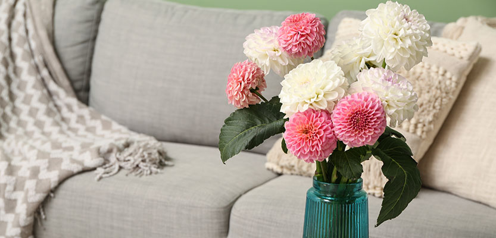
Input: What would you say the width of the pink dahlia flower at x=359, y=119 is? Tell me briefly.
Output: Somewhere near 0.09 meters.
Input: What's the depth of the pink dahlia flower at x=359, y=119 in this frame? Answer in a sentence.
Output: The pink dahlia flower at x=359, y=119 sits about 1.20 meters away.
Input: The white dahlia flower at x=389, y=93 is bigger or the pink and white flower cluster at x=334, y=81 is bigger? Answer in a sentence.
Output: The pink and white flower cluster is physically larger.
